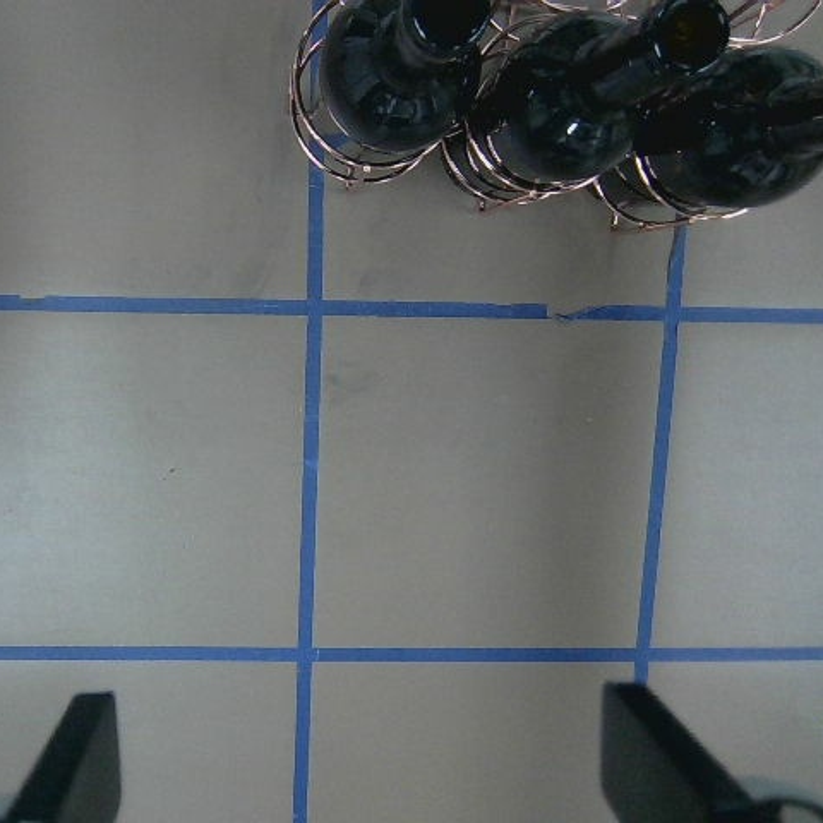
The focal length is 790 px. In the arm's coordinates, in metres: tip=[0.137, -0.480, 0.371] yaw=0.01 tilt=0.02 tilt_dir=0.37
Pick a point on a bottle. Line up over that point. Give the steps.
Bottle: pixel (400, 69)
Where the gripper would land: (303, 451)
Gap right in the image ≈ 0.037 m
Gap up in the image ≈ 0.183 m
Image right, in the arm's axes = (cos(yaw), sin(yaw)) = (cos(0.01), sin(0.01)) = (1.000, 0.010)
Image up, in the arm's axes = (-sin(yaw), cos(yaw)) = (-0.010, 1.000)
Move = gap right × image right + gap up × image up = 0.037 × (1.000, 0.010) + 0.183 × (-0.010, 1.000) = (0.035, 0.183) m
Goal = tip + move = (0.137, -0.480) + (0.035, 0.183) = (0.172, -0.297) m
Length of the move = √(0.035² + 0.183²) = 0.186 m
Already lined up (within 0.02 m)? 0.186 ≥ 0.02, so no
